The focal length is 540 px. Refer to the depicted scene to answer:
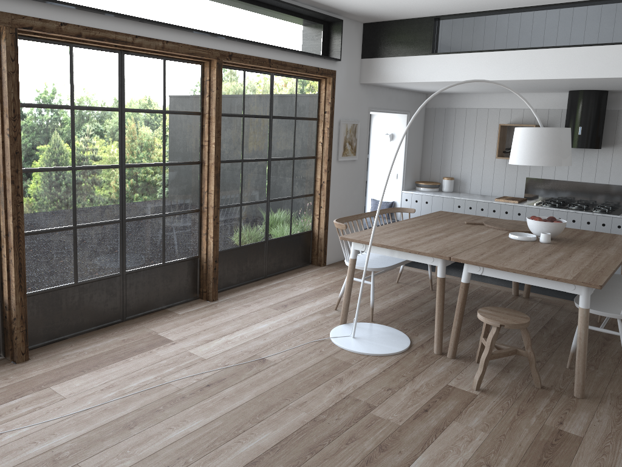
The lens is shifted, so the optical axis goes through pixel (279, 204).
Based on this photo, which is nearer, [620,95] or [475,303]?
[475,303]

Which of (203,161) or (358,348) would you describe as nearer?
(358,348)

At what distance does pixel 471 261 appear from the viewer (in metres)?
3.71

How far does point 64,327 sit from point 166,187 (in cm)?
136

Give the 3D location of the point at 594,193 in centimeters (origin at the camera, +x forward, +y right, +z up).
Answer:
(665, 390, 14)

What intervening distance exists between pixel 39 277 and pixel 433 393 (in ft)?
9.09

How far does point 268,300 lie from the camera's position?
5.03m

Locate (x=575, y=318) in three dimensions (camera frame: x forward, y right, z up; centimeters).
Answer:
(484, 267, -102)

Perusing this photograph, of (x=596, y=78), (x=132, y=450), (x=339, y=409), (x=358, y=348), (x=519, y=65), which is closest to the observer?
(x=132, y=450)

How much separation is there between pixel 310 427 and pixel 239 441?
40 centimetres

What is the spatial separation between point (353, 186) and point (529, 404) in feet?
12.2

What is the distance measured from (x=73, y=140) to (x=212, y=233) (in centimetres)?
151

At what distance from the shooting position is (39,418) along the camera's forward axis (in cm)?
294

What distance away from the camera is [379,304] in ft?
16.5

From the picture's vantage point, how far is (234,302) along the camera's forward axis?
4.94 meters

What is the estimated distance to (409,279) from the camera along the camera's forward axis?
590 cm

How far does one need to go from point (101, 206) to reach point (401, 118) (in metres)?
4.82

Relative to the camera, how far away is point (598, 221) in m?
6.15

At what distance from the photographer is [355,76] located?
20.9 ft

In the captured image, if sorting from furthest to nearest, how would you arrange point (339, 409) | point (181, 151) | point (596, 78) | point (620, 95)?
point (620, 95) > point (596, 78) > point (181, 151) > point (339, 409)

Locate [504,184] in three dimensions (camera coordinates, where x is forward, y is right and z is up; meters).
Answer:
(7.33, 3.06, 0.27)

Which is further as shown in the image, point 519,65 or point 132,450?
point 519,65

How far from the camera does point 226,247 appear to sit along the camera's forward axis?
5.21 metres
